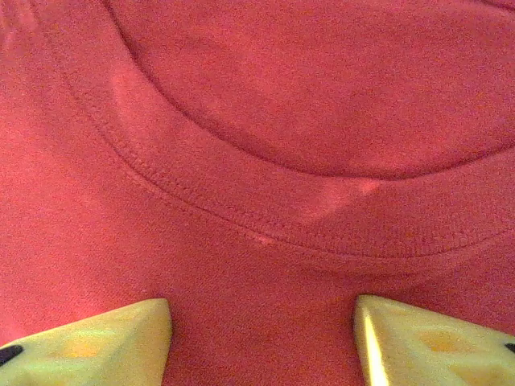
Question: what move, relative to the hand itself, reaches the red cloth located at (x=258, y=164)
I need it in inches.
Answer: left by 0.0, then up by 1.5, then forward by 0.8

